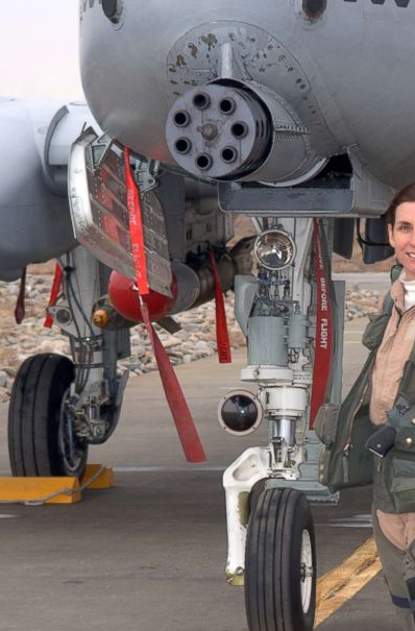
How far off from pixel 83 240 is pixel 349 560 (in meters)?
3.17

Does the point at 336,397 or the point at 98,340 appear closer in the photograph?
the point at 336,397

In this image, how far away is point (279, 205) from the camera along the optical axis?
9.74 m

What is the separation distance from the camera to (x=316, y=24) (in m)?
8.82

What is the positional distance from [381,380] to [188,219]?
263 inches

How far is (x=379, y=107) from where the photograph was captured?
9.24 m

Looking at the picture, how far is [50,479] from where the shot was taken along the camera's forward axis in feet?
49.1

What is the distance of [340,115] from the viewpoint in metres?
9.11

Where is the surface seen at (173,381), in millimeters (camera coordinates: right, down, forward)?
(-192, 372, 10506)

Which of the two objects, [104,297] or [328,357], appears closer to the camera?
[328,357]

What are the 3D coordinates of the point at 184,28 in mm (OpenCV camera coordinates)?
(-110, -1344, 8725)

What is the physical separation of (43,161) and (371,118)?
187 inches

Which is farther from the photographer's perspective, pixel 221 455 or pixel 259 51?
pixel 221 455

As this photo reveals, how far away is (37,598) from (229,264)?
4505mm

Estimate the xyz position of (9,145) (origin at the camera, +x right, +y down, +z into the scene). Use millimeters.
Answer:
(-1442, -1241, 13595)

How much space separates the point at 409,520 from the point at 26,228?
721cm

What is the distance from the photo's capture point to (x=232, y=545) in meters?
9.55

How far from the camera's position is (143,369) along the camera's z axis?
93.0 ft

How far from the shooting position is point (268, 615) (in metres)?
9.20

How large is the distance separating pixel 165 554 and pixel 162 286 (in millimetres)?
2614

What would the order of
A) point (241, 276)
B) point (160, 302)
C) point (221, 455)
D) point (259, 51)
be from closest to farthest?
point (259, 51)
point (241, 276)
point (160, 302)
point (221, 455)

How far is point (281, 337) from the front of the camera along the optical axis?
9.93m

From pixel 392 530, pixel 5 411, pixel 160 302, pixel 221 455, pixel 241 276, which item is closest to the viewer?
pixel 392 530
